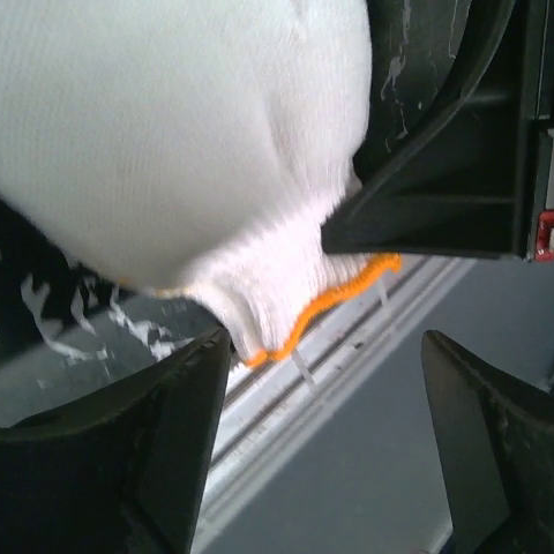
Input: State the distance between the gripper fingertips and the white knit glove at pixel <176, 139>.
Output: Around 3 in to the white knit glove at pixel <176, 139>.
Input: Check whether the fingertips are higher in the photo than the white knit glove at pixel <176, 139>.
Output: No.
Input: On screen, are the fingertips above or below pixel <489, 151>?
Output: The fingertips appear below pixel <489, 151> in the picture.
